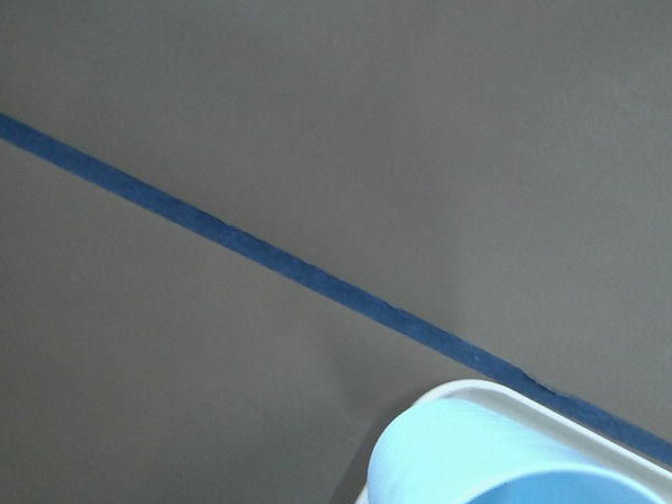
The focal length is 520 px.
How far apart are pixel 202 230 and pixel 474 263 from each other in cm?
11.8

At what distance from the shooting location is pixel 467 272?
0.230m

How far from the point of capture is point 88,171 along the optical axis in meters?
0.216

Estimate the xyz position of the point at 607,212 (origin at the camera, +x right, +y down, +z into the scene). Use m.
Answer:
(0.121, -0.018, 0.233)

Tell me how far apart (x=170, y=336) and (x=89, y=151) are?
0.083 metres

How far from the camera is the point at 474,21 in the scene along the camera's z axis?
224 mm

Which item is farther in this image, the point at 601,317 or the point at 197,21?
the point at 601,317

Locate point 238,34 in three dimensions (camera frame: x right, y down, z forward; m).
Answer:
(-0.040, -0.089, 0.217)

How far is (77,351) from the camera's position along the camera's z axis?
0.724 feet

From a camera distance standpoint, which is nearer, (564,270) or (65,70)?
(65,70)

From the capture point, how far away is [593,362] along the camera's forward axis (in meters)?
0.237

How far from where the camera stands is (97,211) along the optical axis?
218mm

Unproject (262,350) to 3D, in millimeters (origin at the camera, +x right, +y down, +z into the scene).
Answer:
(-32, 42, 226)

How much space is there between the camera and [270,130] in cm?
22.0

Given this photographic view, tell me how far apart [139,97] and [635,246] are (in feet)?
0.737

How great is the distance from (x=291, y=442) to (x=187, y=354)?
5.9cm

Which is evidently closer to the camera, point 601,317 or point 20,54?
point 20,54

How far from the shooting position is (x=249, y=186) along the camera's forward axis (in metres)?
0.221

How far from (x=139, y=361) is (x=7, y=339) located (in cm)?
5.4

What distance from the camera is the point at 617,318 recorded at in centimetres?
23.7

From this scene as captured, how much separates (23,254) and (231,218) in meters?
0.086
